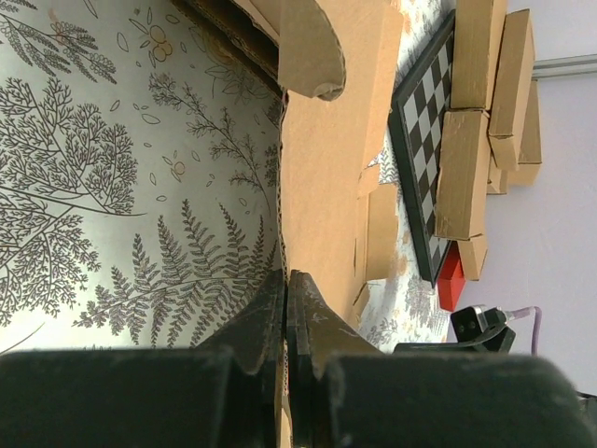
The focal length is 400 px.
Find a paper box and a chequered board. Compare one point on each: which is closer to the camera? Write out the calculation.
Paper box: pixel (466, 145), depth ≈ 55.4 cm
Chequered board: pixel (419, 105), depth ≈ 48.7 cm
Depths: 48.7 < 55.4
Answer: chequered board
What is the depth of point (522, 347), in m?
0.748
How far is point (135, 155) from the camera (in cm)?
21.0
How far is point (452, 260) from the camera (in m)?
0.725
